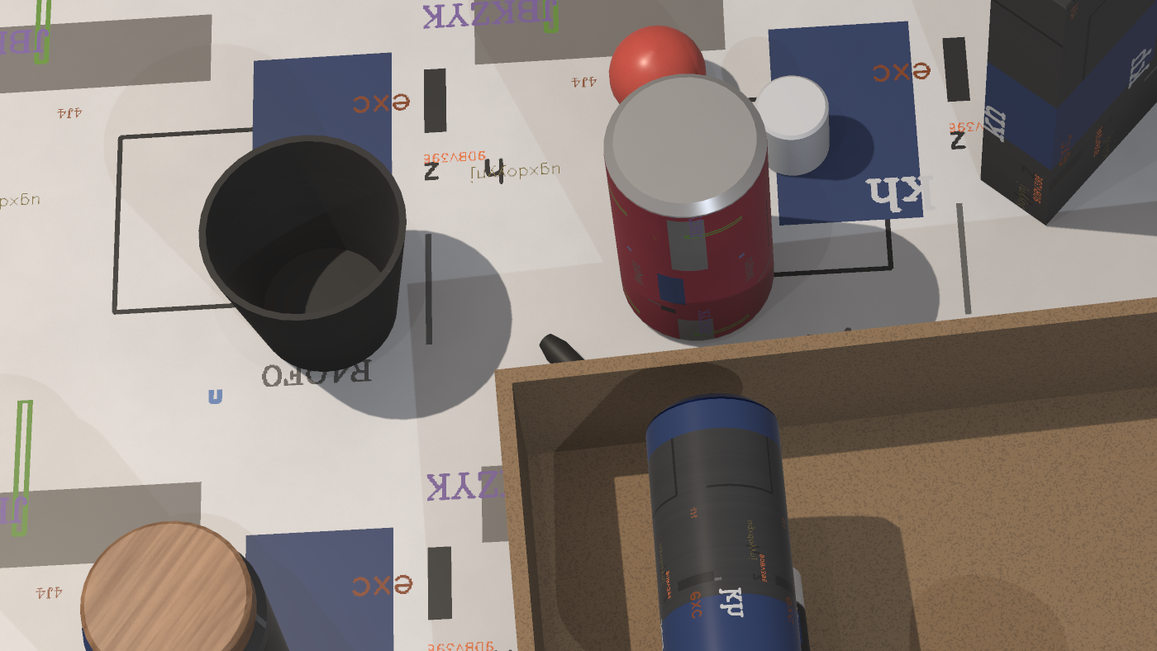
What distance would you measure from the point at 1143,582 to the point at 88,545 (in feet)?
1.449

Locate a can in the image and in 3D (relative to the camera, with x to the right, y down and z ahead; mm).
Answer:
[691,206], at (45, -48, 1414)

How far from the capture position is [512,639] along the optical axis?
146.8 centimetres

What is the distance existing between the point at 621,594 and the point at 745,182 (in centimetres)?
18.3

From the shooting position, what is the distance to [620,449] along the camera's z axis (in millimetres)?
1499

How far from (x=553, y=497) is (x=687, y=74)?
189 millimetres

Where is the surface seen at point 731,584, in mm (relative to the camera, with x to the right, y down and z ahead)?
(58, 99, 1351)

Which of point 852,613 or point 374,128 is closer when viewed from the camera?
point 852,613

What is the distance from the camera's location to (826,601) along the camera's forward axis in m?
1.462

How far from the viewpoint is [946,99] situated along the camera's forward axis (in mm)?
1565

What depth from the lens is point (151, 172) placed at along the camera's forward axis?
1578 millimetres

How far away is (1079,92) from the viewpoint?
1.453m

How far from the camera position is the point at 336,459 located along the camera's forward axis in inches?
59.44

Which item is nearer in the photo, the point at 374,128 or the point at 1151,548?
the point at 1151,548

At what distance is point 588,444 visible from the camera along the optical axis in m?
1.497

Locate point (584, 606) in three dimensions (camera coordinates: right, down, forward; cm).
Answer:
(0.3, 11.6, 146.9)

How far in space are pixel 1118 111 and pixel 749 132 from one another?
186 millimetres
